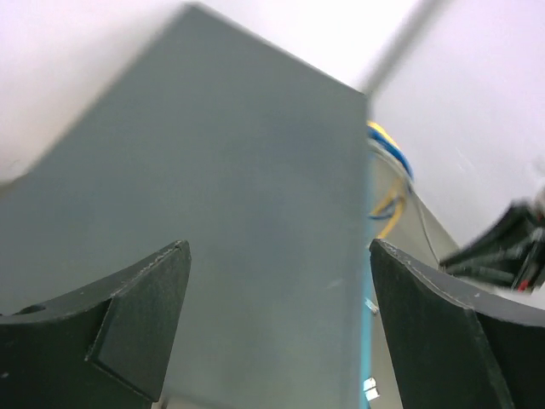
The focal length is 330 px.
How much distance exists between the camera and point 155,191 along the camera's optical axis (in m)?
0.268

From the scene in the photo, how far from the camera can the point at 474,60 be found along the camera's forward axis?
2.417ft

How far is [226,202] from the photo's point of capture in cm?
29.2

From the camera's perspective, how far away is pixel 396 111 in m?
0.924

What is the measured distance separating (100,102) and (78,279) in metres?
0.163

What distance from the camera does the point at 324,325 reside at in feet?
0.880

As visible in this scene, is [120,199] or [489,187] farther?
[489,187]

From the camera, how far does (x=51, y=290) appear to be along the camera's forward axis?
0.201 meters

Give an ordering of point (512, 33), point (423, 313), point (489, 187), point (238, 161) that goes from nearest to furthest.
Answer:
point (423, 313) < point (238, 161) < point (512, 33) < point (489, 187)

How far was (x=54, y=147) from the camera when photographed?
0.821ft

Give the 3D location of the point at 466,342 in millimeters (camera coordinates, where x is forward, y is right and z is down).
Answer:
(71, 41, 30)

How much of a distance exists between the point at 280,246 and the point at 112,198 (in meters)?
0.140

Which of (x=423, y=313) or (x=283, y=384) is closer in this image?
(x=423, y=313)

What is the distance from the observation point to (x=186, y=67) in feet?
1.206

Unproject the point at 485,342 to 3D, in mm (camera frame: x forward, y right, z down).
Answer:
(64, 41, 27)

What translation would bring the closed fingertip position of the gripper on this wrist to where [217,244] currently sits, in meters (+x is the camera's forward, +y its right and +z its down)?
(0.117, -0.048, 0.012)

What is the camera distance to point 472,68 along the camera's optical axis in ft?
2.448

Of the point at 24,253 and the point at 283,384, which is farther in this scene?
the point at 283,384

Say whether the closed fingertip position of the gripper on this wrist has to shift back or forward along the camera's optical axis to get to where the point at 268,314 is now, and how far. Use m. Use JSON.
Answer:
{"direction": "forward", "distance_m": 0.104}

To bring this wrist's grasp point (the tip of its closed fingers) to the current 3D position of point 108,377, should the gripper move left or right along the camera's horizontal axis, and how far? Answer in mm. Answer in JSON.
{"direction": "left", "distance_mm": 43}

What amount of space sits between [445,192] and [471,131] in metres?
0.168

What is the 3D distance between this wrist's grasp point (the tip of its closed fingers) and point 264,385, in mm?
129

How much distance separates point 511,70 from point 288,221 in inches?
26.81

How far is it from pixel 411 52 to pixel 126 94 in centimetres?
77.5

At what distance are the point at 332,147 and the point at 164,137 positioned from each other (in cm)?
19.7

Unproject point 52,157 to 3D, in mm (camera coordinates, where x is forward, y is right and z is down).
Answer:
(246, -168, -36)

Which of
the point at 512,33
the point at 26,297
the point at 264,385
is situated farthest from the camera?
the point at 512,33
